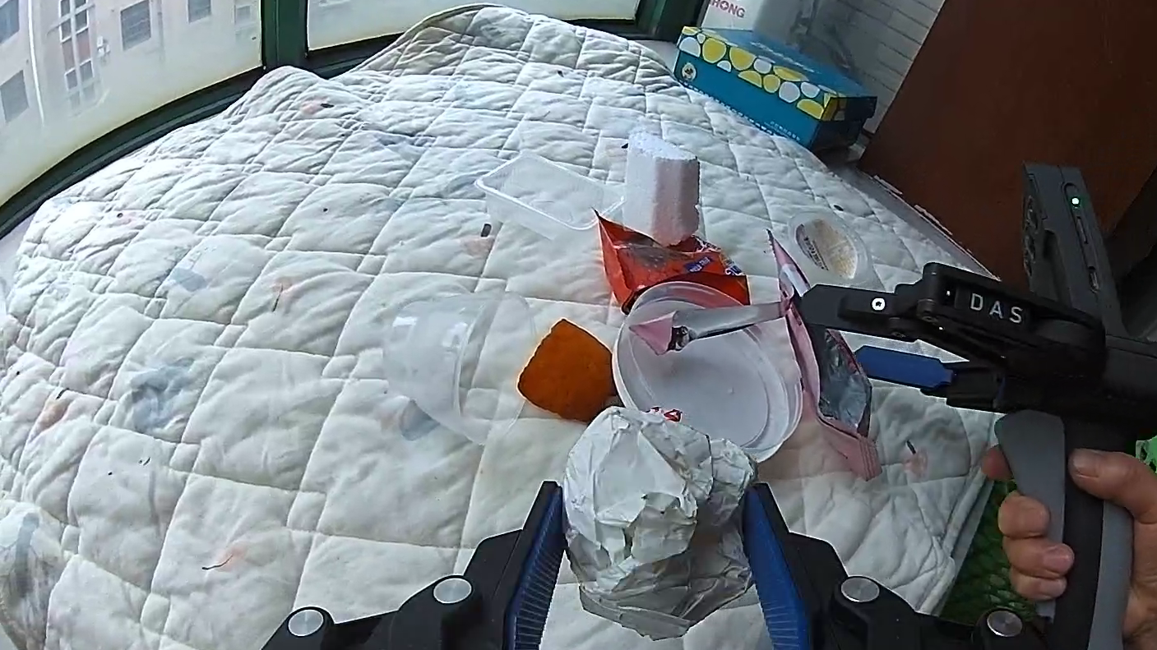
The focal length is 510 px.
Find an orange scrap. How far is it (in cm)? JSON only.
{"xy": [566, 370], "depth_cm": 22.8}
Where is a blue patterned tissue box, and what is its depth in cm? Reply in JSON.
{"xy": [772, 82], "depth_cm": 50.2}
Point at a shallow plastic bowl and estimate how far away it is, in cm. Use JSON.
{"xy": [702, 378], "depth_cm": 25.9}
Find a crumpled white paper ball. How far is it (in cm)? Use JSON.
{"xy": [657, 526], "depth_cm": 10.2}
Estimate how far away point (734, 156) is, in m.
0.471
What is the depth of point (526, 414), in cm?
23.2
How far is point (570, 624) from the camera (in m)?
0.177
